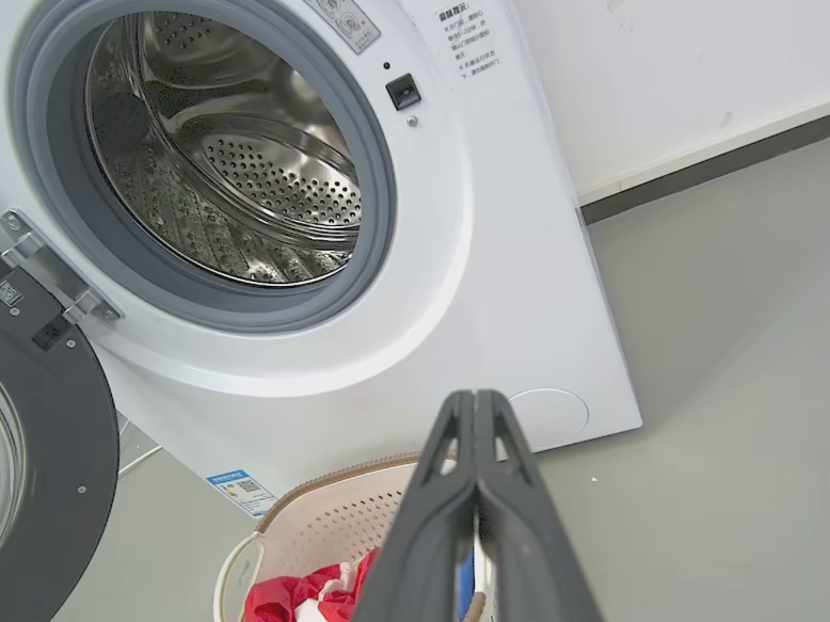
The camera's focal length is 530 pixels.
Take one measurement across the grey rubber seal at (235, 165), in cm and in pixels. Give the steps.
Actual size ≈ 34.0 cm
Edges: (26, 165), (392, 165)
Apparent size = 392 - 26 = 366 px
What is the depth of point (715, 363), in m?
0.72
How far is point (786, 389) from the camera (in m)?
0.64
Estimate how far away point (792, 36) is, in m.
0.85
